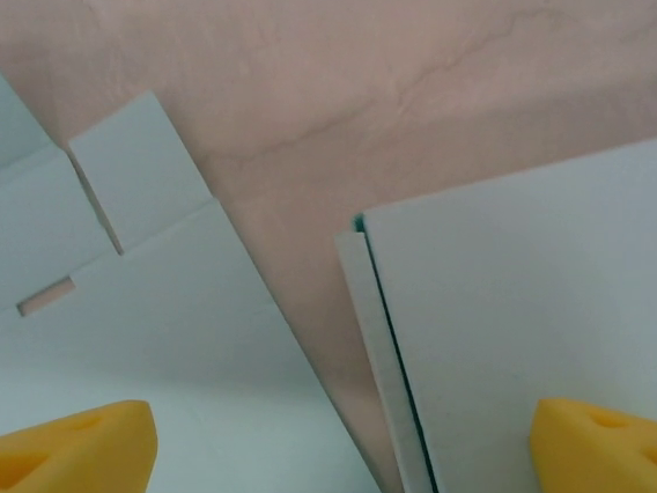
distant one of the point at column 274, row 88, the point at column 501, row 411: The point at column 274, row 88
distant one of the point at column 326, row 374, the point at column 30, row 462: The point at column 326, row 374
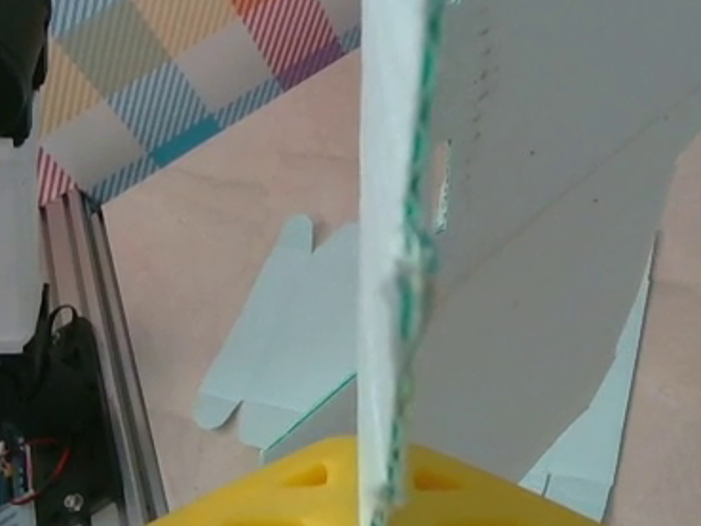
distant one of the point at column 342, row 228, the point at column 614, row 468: The point at column 342, row 228
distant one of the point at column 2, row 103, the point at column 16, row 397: The point at column 16, row 397
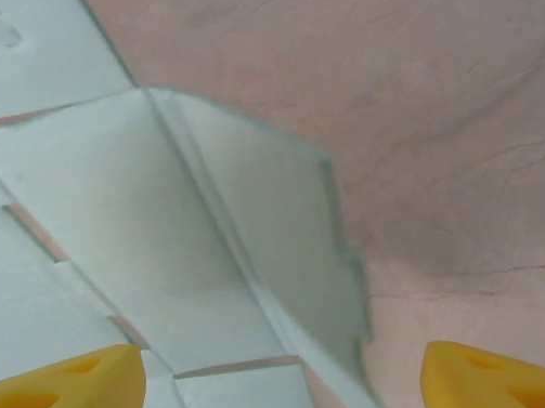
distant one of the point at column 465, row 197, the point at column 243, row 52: The point at column 243, row 52
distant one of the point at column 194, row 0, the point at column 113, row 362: The point at column 194, row 0
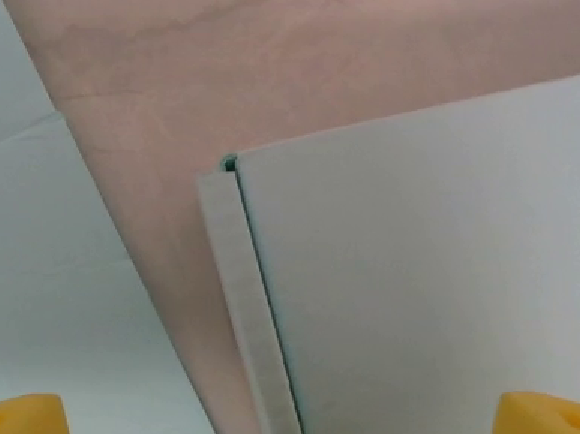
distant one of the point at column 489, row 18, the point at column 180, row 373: The point at column 489, row 18
